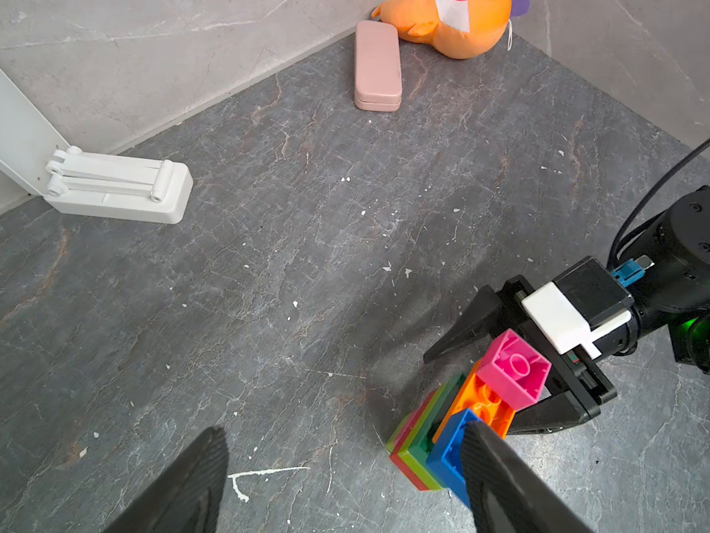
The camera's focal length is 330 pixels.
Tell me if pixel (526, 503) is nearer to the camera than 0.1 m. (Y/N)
Y

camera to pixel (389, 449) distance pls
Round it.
about 0.30 m

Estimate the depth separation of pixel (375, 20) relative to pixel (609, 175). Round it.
about 0.09 m

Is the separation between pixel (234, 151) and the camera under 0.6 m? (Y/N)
Y

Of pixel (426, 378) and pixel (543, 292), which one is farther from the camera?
pixel (426, 378)

